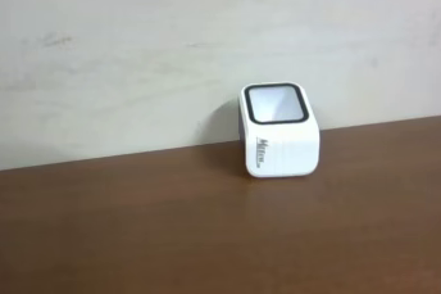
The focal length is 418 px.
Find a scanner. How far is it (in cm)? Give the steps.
Position in the image: (281, 128)
Opposite edges: (240, 132), (318, 128)
Size in pixels = √((318 − 240)² + (132 − 128)²) = 78 px
Physical size ≈ 9.3 cm
Distance = focal length × physical size / size in pixels = 418 × 9.3 / 78 = 49.8 cm
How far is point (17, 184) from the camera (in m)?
0.567
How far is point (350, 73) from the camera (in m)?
0.611
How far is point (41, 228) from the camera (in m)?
0.464
